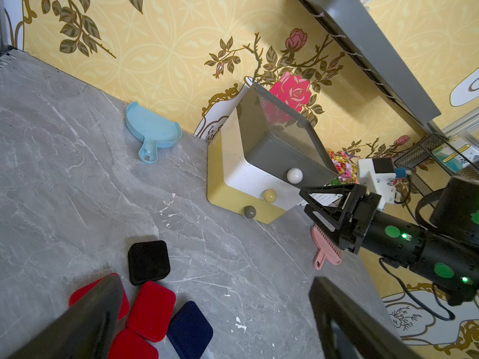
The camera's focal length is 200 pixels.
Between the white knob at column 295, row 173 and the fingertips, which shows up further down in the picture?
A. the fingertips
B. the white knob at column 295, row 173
A. the fingertips

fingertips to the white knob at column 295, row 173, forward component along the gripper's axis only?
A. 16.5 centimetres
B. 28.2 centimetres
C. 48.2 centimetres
B. 28.2 centimetres

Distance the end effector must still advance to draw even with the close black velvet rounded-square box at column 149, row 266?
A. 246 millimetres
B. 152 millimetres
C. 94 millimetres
B. 152 millimetres

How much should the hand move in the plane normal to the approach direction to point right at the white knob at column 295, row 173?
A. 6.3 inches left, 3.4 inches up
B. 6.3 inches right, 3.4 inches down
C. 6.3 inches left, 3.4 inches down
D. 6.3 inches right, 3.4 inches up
B. 6.3 inches right, 3.4 inches down

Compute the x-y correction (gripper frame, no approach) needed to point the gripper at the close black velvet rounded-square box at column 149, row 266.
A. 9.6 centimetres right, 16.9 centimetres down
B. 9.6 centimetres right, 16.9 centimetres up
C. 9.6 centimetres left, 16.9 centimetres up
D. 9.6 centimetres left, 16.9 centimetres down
D. 9.6 centimetres left, 16.9 centimetres down

